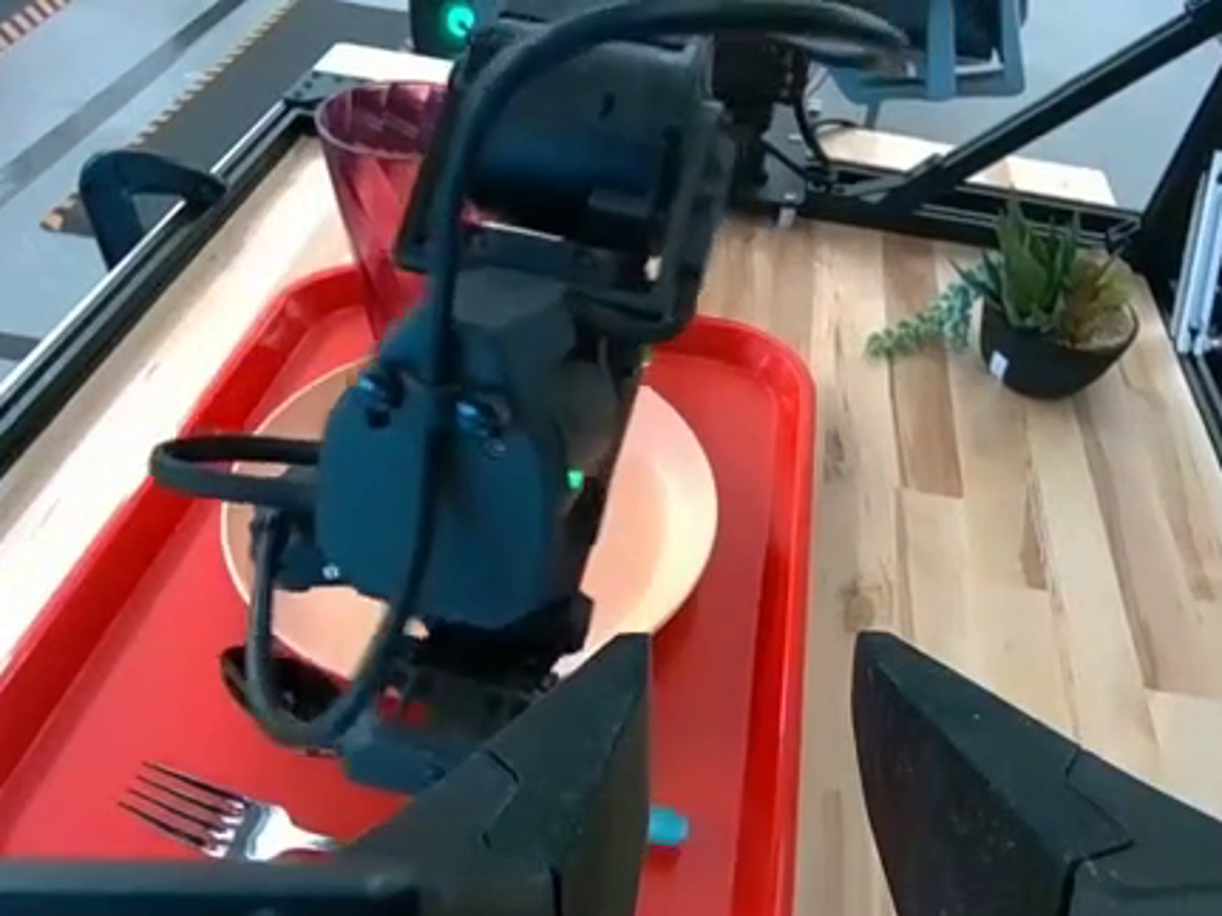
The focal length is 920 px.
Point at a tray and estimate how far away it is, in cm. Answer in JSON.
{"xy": [103, 699], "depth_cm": 41.6}
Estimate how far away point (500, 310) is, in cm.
21.2
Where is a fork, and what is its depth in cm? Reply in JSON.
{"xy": [236, 826], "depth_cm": 38.1}
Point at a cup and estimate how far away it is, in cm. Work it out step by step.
Location: (375, 117)
Opposite edges: (361, 273), (383, 84)
Size in pixels = √((383 − 361)² + (273 − 84)²) = 190 px
Physical size ≈ 10.6 cm
Depth = focal length × physical size ÷ size in pixels = 920 × 10.6 ÷ 190 = 51.3 cm
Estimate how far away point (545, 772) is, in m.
0.07
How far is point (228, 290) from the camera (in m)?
0.62
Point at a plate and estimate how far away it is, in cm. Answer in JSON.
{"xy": [647, 562], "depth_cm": 49.4}
